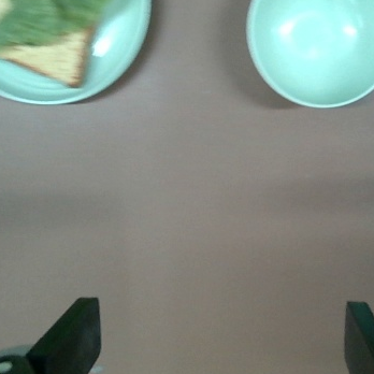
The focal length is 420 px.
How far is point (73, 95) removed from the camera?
420mm

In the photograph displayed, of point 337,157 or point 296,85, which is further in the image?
point 337,157

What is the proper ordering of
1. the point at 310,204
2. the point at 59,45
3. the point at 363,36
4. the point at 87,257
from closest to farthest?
1. the point at 363,36
2. the point at 59,45
3. the point at 310,204
4. the point at 87,257

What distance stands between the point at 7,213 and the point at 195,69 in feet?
0.81

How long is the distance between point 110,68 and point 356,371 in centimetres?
35.3

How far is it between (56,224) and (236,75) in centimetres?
24.6

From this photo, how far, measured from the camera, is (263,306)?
464 millimetres

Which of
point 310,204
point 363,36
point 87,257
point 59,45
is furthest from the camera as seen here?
point 87,257

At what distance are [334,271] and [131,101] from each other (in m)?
0.28

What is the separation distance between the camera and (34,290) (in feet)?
1.59

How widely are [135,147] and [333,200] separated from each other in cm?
21.6

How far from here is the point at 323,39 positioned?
38.3cm

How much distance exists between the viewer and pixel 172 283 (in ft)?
1.54

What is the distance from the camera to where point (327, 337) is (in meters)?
0.47

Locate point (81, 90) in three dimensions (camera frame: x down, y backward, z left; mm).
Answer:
(-94, -419, 100)

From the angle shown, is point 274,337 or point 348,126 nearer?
point 348,126

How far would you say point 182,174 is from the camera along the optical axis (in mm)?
440

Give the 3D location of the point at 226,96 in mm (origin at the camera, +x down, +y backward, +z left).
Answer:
(-92, -416, -40)

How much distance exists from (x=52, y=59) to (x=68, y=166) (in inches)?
4.28

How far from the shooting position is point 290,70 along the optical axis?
15.24 inches

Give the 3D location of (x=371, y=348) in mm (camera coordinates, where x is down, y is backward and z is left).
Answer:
(46, -114, -52)

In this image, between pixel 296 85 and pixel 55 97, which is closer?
pixel 296 85

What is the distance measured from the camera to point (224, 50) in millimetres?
407
